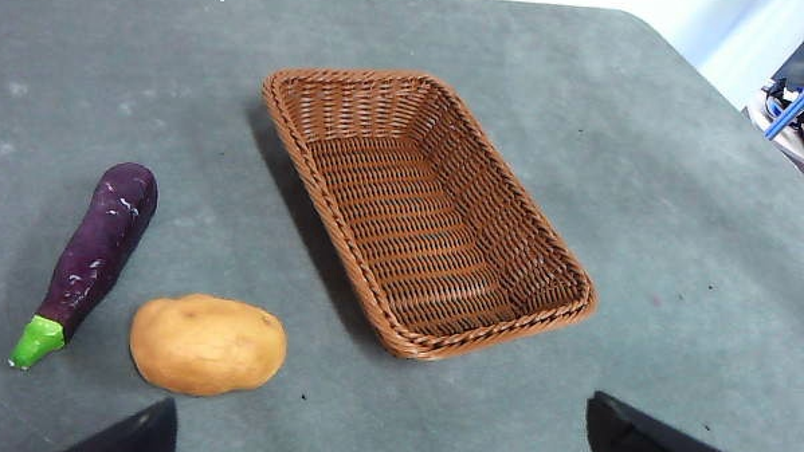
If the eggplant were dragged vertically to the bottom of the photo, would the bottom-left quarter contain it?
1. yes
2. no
1
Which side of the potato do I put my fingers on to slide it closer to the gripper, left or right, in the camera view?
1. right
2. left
2
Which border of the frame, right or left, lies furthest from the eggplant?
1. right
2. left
1
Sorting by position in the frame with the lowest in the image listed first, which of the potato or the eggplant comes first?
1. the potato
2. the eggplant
1
